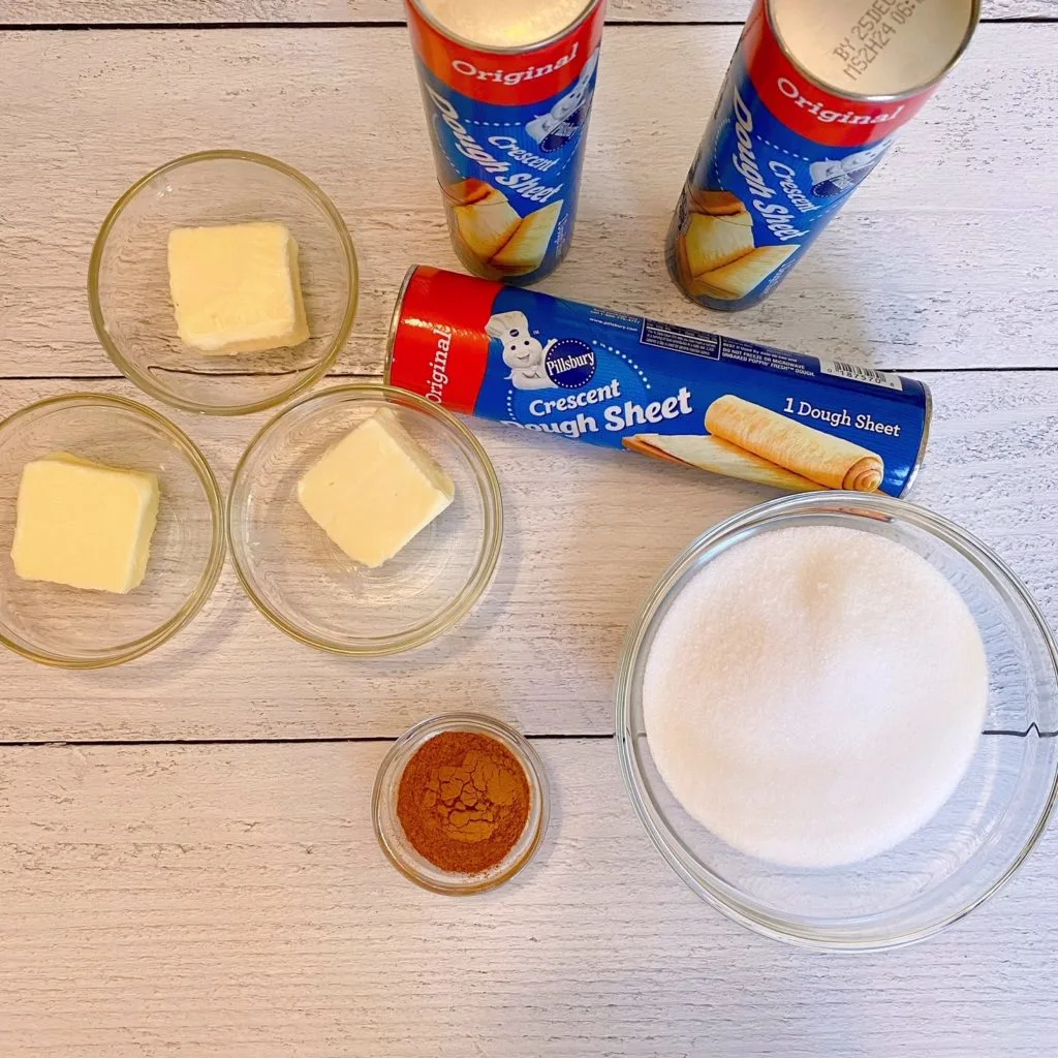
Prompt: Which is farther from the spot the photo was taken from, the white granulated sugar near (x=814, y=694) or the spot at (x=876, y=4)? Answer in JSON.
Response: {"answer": "white granulated sugar near (x=814, y=694)"}

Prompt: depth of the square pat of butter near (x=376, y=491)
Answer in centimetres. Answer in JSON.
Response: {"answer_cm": 49.0}

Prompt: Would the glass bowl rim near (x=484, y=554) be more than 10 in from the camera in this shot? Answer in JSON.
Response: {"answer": true}

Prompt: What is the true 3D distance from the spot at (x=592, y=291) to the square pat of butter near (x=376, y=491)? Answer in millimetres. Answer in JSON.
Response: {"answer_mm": 115}

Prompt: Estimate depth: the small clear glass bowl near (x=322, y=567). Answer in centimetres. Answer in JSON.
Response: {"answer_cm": 51.9}

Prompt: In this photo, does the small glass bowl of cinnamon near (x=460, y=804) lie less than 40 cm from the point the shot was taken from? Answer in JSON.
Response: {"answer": false}

